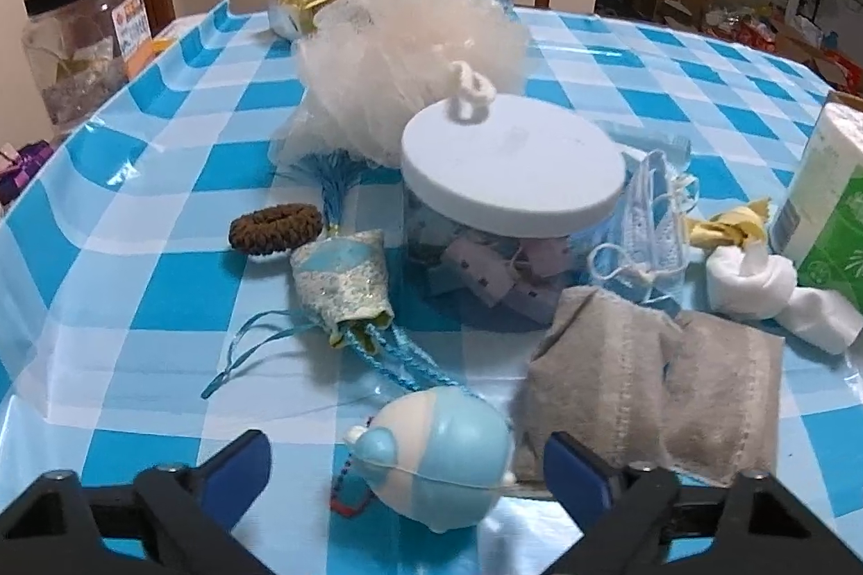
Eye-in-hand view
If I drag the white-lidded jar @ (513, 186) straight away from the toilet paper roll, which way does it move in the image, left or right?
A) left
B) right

A) left

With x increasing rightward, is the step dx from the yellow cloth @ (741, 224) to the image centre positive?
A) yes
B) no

B) no

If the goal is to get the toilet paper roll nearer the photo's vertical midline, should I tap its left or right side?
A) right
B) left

A) right

